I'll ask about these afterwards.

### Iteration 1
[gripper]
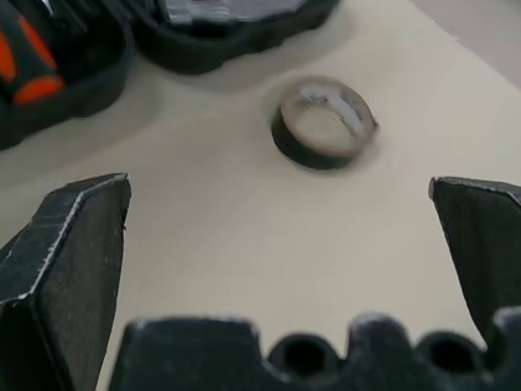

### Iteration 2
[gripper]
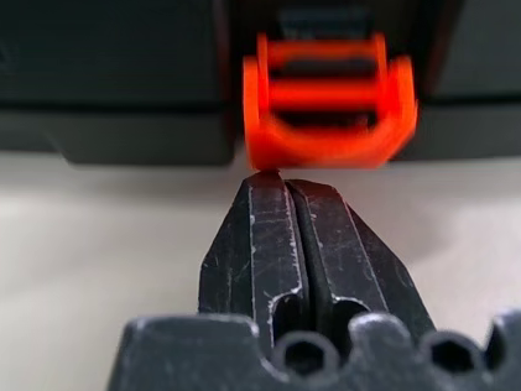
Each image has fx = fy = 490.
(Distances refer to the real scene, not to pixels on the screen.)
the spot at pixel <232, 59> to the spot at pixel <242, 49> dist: 0.5 centimetres
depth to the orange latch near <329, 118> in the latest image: 7.9 centimetres
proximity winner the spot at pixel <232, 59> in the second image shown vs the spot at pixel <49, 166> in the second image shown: the spot at pixel <232, 59> in the second image shown
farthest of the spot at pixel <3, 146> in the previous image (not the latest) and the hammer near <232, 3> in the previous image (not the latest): the hammer near <232, 3> in the previous image (not the latest)
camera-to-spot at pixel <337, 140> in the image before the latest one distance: 24.5 centimetres
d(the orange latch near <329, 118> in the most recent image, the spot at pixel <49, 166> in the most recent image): 7.1 centimetres
